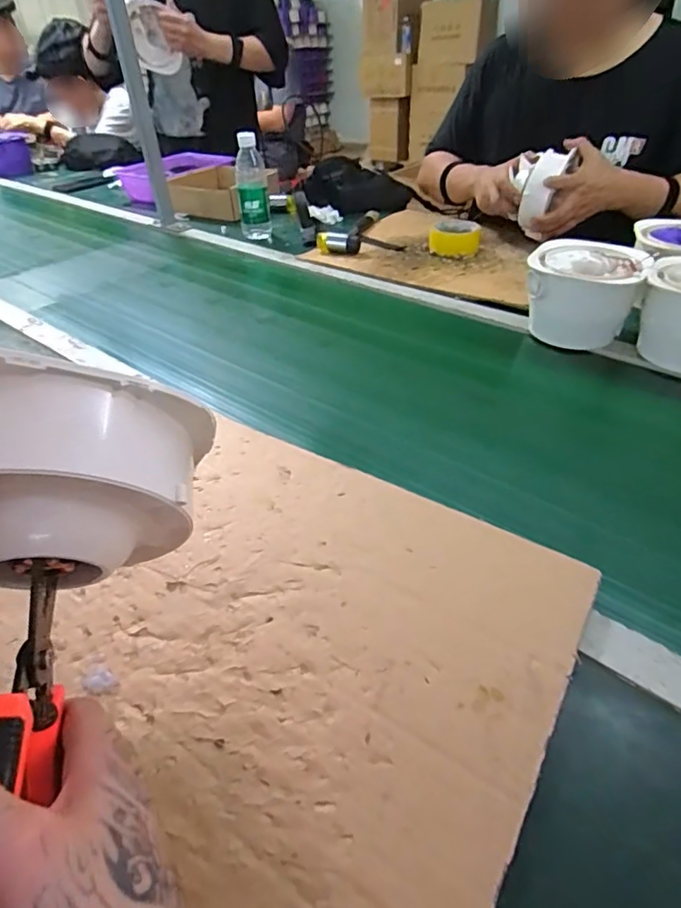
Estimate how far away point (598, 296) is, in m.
0.635
